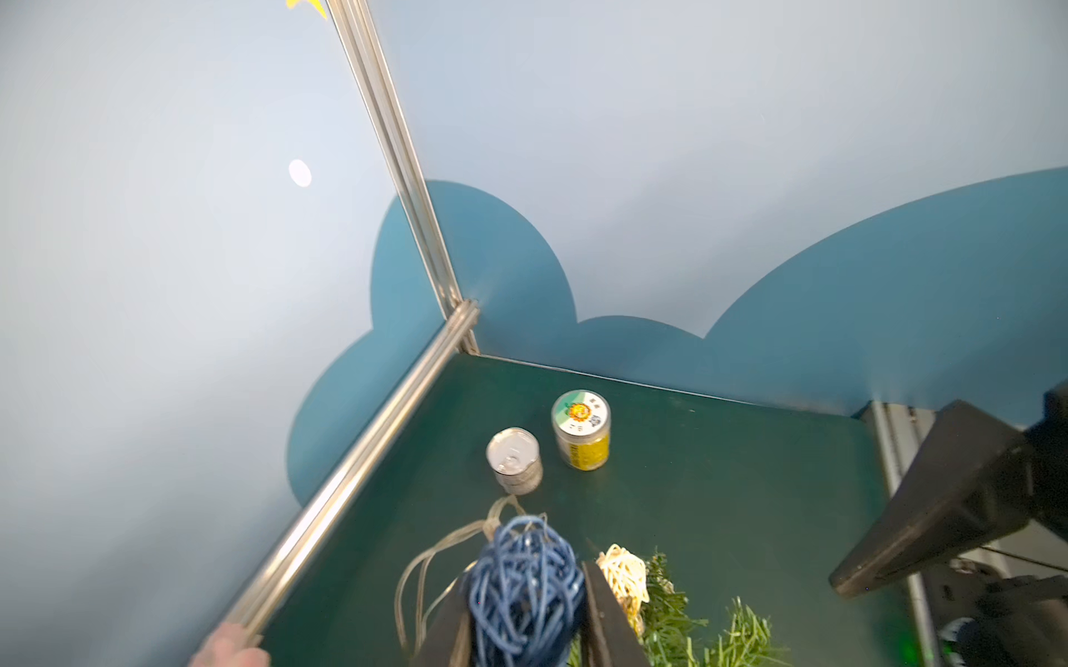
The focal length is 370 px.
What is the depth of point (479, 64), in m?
0.45
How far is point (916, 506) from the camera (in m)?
0.14
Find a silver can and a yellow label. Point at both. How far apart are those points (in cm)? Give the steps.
Silver can: pixel (513, 457), depth ≈ 53.6 cm
Yellow label: pixel (587, 454), depth ≈ 54.7 cm
Offset across the image ≈ 10.8 cm
Depth offset = 54.7 - 53.6 = 1.1 cm
Total distance = √(offset across the image² + depth offset²) = √(10.8² + 1.1²) = 10.9 cm
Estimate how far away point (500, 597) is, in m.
0.08
